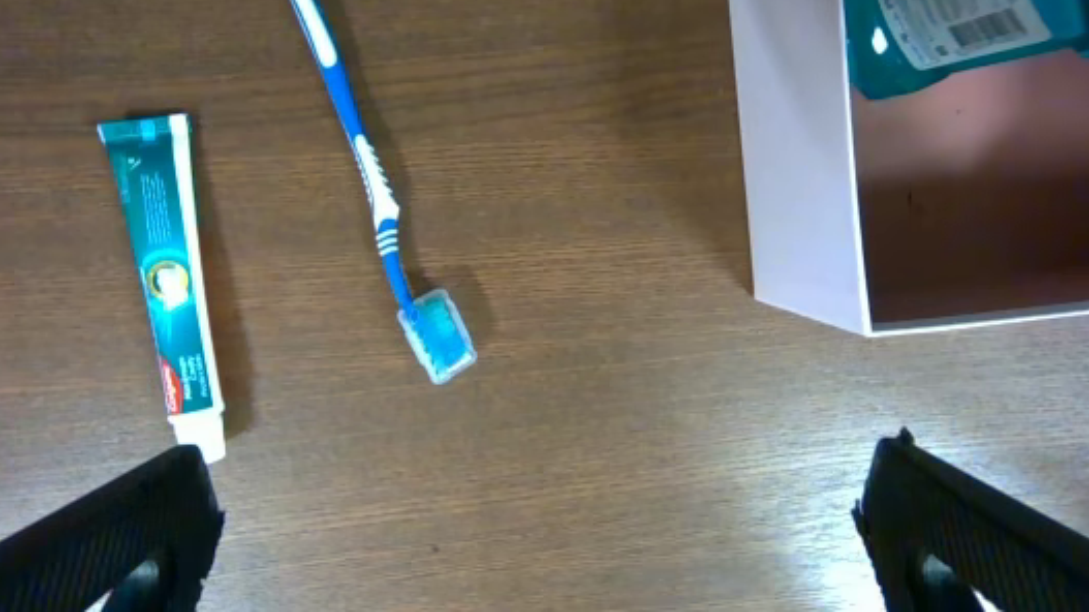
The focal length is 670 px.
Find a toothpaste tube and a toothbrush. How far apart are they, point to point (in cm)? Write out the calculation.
Toothpaste tube: at (145, 143), depth ≈ 27.6 cm
Toothbrush: at (426, 315), depth ≈ 29.0 cm
Gap in the image plane ≈ 13.5 cm
Depth gap = 29.0 − 27.6 = 1.4 cm
Total distance = √(gap in the image plane² + depth gap²) = √(13.5² + 1.4²) = 13.6 cm
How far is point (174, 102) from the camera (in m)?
0.285
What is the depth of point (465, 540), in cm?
30.4
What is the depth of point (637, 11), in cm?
30.0
